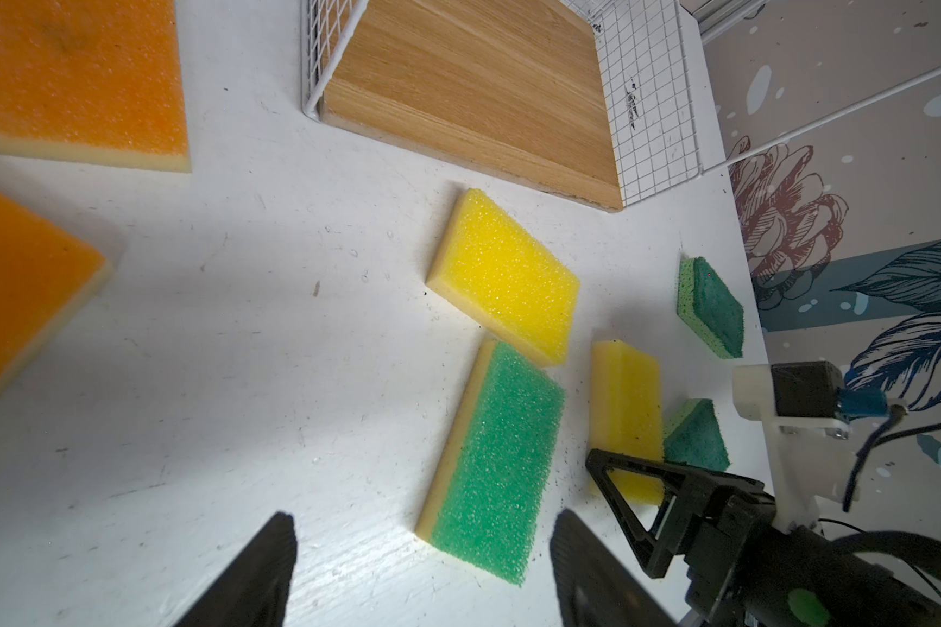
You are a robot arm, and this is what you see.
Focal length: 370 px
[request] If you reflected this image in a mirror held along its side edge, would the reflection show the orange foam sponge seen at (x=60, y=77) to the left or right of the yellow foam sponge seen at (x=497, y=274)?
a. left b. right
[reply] b
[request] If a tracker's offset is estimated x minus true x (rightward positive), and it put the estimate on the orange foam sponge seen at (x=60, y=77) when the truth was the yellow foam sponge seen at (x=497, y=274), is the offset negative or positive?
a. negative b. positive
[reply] a
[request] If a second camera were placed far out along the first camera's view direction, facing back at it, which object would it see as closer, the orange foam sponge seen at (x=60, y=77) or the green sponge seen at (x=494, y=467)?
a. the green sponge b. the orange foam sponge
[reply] a
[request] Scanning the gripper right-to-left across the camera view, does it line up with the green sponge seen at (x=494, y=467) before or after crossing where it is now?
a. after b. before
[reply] b
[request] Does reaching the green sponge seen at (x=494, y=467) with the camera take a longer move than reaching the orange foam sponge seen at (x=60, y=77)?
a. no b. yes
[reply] b
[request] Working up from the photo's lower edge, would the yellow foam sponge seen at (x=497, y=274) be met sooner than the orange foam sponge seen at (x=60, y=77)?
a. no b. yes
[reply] b
